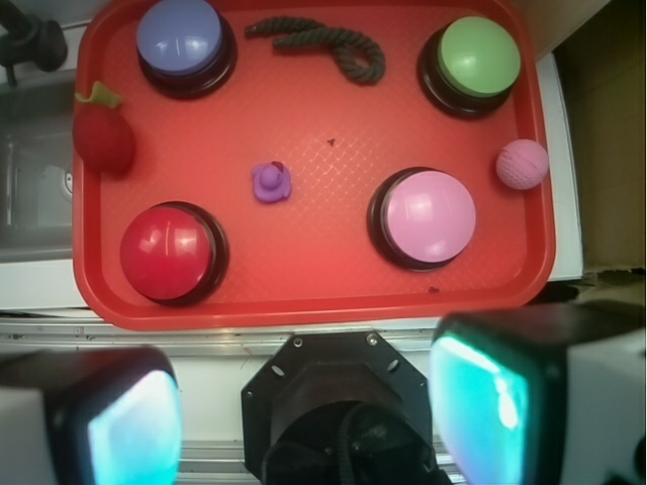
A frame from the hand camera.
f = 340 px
The range from the camera to the purple button at pixel [183, 40] is 10.3 inches.
The distance separating the red tray at pixel [325, 253] and the purple button at pixel [183, 40] is roughly 8.3 inches.
The z-distance from the camera to the tiny purple duck at pixel [272, 181] is 11.0 inches.
The segment joining the tiny purple duck at pixel [272, 181] and the spot at [141, 169] has a length of 4.7 inches.
From the viewpoint of this photo, the red tray at pixel [325, 253] is 11.4 inches away.
